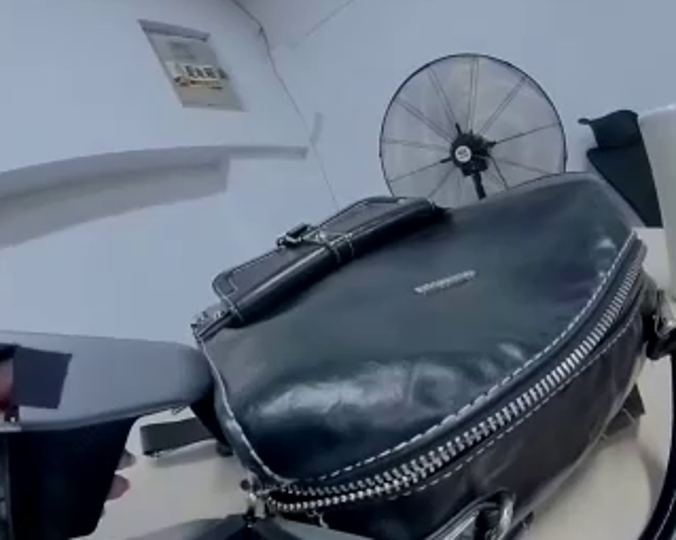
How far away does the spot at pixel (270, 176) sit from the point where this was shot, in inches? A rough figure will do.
~65 inches
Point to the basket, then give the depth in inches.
basket not visible
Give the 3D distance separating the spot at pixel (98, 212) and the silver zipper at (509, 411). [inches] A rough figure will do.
~48 inches
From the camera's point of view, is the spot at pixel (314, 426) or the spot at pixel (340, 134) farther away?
the spot at pixel (340, 134)
